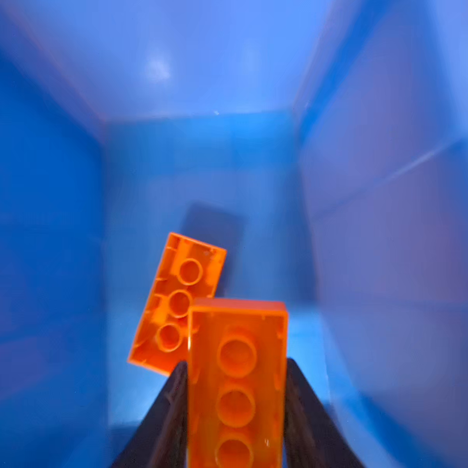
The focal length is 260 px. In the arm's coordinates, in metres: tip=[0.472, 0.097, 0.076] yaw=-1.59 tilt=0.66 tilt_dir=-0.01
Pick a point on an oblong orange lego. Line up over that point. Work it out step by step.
Oblong orange lego: pixel (236, 385)
Where the gripper would land: (229, 377)
Offset right in the image ≈ 0.003 m
Offset up in the image ≈ 0.003 m
Image right, in the arm's axes = (cos(yaw), sin(yaw)) = (cos(-1.59), sin(-1.59)) = (-0.019, -1.000)
Image up, in the arm's axes = (-sin(yaw), cos(yaw)) = (1.000, -0.019)
Move = offset right × image right + offset up × image up = 0.003 × (-0.019, -1.000) + 0.003 × (1.000, -0.019) = (0.003, -0.003) m
New position = tip + move = (0.472, 0.097) + (0.003, -0.003) = (0.475, 0.094) m
Distance to move = √(0.003² + (-0.003)²) = 0.004 m
Lined up before the move (within 0.02 m)? 0.004 < 0.02, so yes
